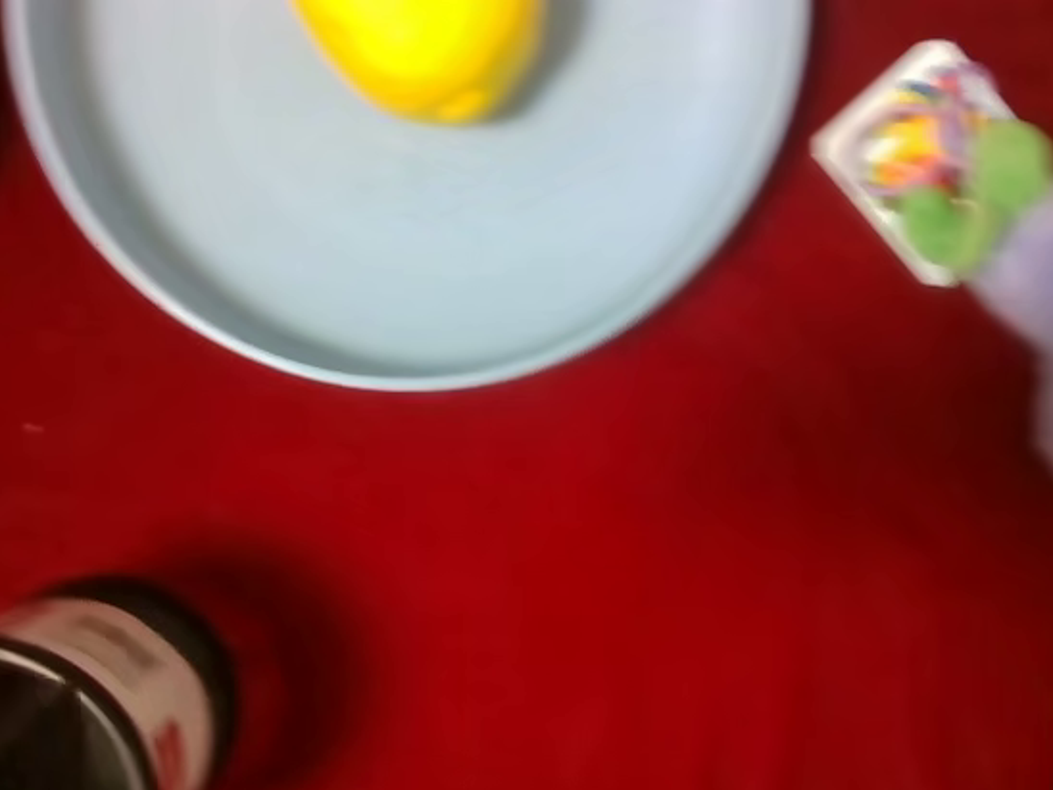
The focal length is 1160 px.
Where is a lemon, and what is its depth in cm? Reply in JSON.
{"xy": [442, 62], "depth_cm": 30.3}
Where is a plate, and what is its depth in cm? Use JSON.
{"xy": [354, 245], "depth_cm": 35.8}
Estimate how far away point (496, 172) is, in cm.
35.9
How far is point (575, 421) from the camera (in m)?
0.371
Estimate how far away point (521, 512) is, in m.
0.373
